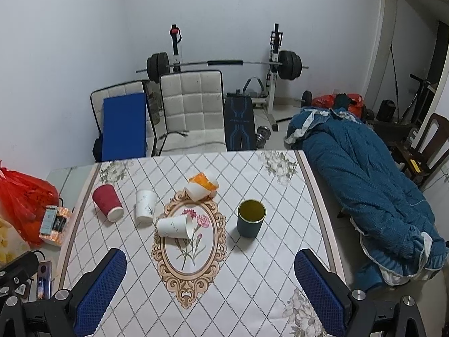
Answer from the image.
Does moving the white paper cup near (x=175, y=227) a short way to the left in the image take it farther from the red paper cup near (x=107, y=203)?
no
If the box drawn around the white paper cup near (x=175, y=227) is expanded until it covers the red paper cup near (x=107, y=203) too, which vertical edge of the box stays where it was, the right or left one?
right
